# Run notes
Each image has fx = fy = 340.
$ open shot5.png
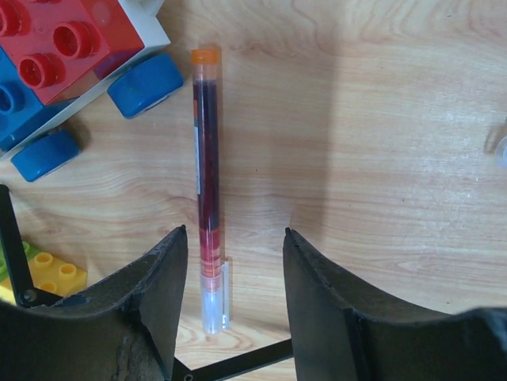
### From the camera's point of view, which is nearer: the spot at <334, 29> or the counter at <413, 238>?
the spot at <334, 29>

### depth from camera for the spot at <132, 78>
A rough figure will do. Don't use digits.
one hundred fourteen millimetres

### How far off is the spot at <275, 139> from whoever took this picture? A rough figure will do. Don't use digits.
one hundred forty millimetres

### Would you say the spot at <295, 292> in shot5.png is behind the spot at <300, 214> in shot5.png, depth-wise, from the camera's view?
no

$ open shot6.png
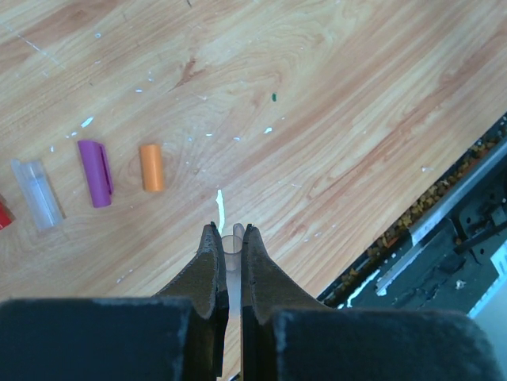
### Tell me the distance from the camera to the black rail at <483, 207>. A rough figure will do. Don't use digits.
three hundred fifty-five millimetres

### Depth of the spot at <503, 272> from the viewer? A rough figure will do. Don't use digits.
three hundred eighty-one millimetres

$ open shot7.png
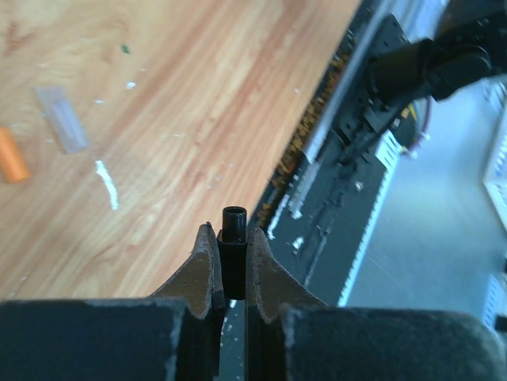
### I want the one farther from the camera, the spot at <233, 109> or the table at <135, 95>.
the spot at <233, 109>

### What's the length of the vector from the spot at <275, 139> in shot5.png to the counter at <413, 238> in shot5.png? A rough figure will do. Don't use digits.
seventy-one millimetres

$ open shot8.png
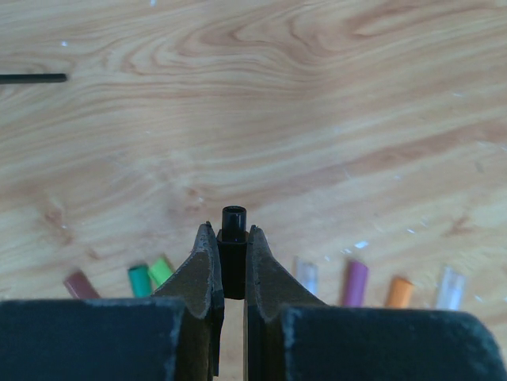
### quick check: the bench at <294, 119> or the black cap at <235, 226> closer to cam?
the black cap

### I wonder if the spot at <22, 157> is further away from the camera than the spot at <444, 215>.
no

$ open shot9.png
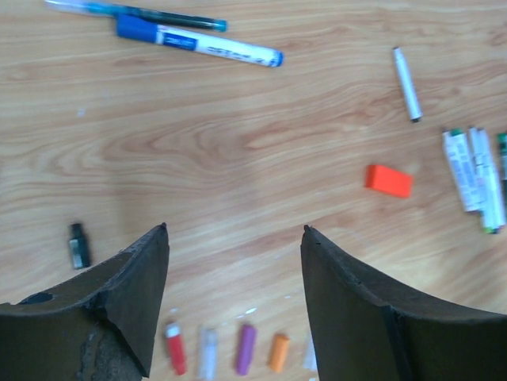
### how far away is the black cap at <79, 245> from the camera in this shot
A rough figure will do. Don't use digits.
two hundred forty-five millimetres

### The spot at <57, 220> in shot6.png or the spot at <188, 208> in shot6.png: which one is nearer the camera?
the spot at <57, 220> in shot6.png

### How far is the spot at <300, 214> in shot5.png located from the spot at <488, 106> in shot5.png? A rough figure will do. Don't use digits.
seventy-nine millimetres

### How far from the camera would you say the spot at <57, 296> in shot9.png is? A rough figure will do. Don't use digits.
seventy-four millimetres

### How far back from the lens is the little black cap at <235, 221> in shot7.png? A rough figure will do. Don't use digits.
one hundred twenty-four millimetres

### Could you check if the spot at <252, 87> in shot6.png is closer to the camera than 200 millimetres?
no

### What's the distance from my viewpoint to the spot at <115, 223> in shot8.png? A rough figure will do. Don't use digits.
two hundred twenty-five millimetres

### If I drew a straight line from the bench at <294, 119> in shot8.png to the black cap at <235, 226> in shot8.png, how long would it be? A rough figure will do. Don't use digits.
one hundred twenty-nine millimetres

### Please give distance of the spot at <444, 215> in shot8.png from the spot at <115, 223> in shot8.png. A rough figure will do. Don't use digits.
two hundred thirty-four millimetres

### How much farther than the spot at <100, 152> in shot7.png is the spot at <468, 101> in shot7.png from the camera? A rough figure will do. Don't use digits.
three hundred sixty-nine millimetres

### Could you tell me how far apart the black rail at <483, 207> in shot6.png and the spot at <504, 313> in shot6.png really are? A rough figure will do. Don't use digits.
one hundred thirty-three millimetres

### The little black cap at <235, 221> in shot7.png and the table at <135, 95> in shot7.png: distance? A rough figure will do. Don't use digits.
one hundred fifty-seven millimetres

